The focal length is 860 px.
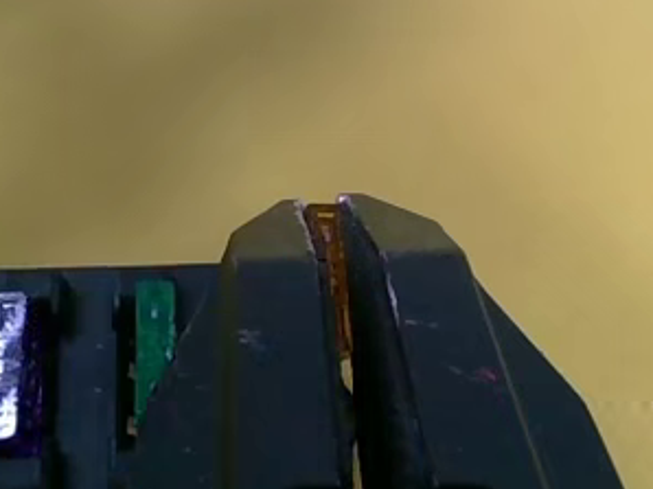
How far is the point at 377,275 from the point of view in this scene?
0.078 metres

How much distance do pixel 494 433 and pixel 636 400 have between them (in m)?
0.095

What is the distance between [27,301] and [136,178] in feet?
0.173

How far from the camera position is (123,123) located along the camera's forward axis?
0.536 feet

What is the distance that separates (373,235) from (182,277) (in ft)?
0.146

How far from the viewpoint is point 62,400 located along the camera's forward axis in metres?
0.110

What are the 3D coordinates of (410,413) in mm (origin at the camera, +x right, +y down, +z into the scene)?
(6, 12, 67)

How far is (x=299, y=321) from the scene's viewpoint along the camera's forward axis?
7.1 cm

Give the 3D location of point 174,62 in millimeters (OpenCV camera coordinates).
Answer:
(-31, -37, 172)

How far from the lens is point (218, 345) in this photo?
7.1cm

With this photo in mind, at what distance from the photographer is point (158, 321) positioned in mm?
112

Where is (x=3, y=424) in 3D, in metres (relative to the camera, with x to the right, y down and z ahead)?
(-0.038, 0.021, 0.101)

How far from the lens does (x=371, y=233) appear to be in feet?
0.283

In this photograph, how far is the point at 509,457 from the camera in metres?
0.065

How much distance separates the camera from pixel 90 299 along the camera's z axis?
117 millimetres
